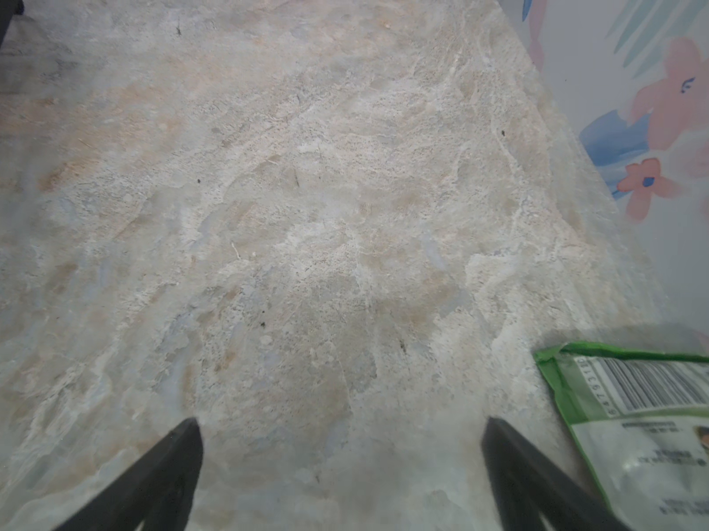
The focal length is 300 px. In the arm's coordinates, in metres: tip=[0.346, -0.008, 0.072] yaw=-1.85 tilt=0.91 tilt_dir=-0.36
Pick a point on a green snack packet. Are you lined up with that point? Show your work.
Green snack packet: at (677, 427)
Spot straight below the gripper: (327, 428)
Error right in the picture ≈ 0.151 m
Error up in the picture ≈ 0.000 m
Picture right, in the arm's axes = (cos(yaw), sin(yaw)) = (cos(-1.85), sin(-1.85)) = (-0.276, -0.961)
Picture up, in the arm's axes = (-sin(yaw), cos(yaw)) = (0.961, -0.276)
Move = error right × picture right + error up × picture up = 0.151 × (-0.276, -0.961) + 0.000 × (0.961, -0.276) = (-0.042, -0.145) m
New position = tip + move = (0.346, -0.008) + (-0.042, -0.145) = (0.304, -0.153) m
Distance to move = √((-0.042)² + (-0.145)²) = 0.151 m
Lined up (within 0.02 m)? 0.151 ≥ 0.02, so no
